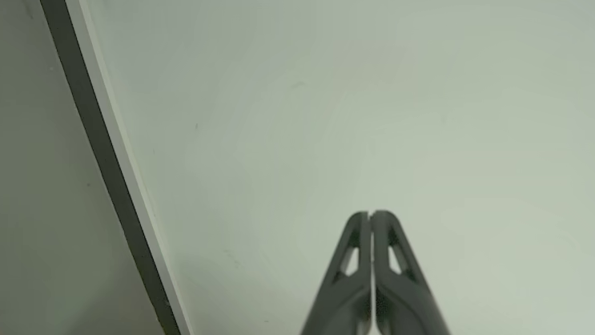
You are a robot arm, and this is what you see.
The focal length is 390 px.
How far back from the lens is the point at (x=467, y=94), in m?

~0.597 m

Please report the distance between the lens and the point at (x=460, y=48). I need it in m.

~0.569 m

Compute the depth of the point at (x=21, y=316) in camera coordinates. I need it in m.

~0.617 m

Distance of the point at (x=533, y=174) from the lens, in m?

~0.633 m

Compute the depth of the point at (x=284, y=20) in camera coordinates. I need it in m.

~0.603 m

